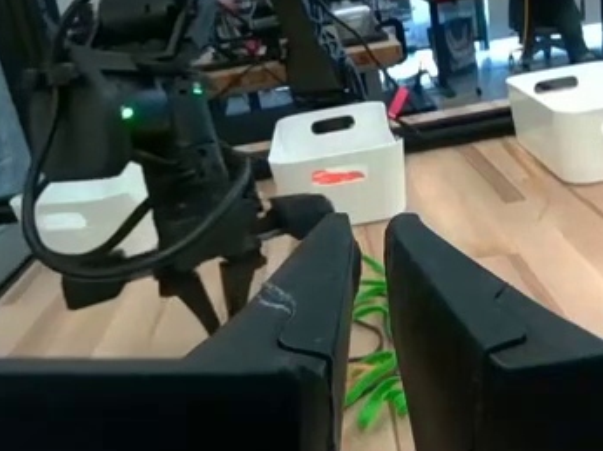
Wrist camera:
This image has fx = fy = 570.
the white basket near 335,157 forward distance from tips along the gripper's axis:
41.1 centimetres
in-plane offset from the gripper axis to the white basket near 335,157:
0.1 centimetres left, then 14.1 centimetres down
